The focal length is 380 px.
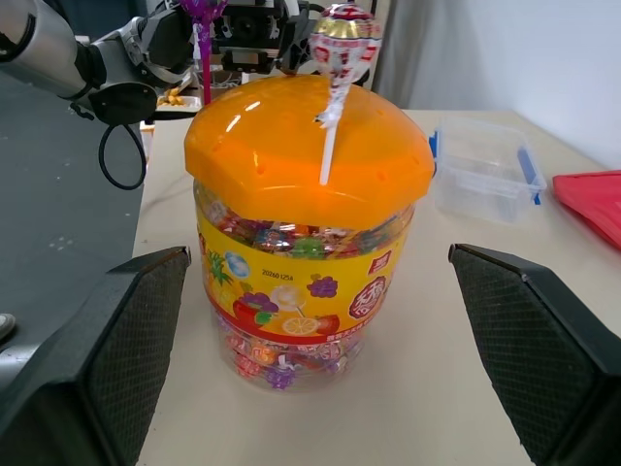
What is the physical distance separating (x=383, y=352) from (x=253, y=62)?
9.94 inches

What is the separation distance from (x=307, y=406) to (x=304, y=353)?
0.207ft

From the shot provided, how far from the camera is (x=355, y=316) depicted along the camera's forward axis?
0.772 feet

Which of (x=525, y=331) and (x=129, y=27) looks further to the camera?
(x=129, y=27)

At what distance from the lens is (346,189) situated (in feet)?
0.575

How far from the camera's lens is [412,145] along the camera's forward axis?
0.204 m

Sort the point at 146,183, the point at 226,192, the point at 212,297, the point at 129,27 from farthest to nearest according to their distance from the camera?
the point at 146,183, the point at 129,27, the point at 212,297, the point at 226,192

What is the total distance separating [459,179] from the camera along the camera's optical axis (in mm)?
478

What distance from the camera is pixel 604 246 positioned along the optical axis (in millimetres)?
476

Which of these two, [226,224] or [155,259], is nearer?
[155,259]

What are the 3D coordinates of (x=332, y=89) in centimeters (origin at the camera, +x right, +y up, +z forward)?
(1.1, 5.5, 14.7)

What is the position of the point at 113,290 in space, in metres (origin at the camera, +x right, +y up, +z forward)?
(-0.035, -0.011, 0.070)

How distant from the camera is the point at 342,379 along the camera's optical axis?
0.303 m

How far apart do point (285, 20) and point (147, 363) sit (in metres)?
0.255

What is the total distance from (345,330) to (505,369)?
170mm

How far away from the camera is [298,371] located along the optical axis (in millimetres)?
269

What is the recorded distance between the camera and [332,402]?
0.291 m

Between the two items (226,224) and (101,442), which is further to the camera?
(226,224)

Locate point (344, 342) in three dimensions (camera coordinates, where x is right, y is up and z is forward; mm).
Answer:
(28, -74, 256)

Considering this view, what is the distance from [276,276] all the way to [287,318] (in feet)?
0.114

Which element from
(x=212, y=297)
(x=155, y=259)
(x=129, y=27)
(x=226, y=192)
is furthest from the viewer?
(x=129, y=27)

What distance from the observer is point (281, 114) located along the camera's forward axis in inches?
7.56

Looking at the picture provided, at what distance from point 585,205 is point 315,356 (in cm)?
48.0
